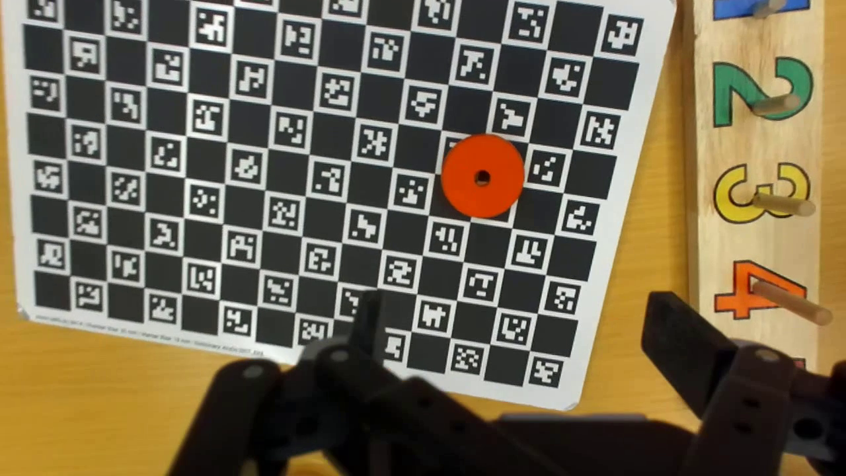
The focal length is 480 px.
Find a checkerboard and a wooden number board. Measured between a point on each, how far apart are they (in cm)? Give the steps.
Checkerboard: at (298, 198), depth ≈ 23.5 cm
Wooden number board: at (756, 242), depth ≈ 22.4 cm
Difference across the image ≈ 21.5 cm
Depth difference = 23.5 − 22.4 = 1.1 cm
Distance = √(difference across the image² + depth difference²) = √(21.5² + 1.1²) = 21.5 cm
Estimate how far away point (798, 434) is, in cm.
11.3
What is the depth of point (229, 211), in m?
0.239
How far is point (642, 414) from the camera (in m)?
0.255
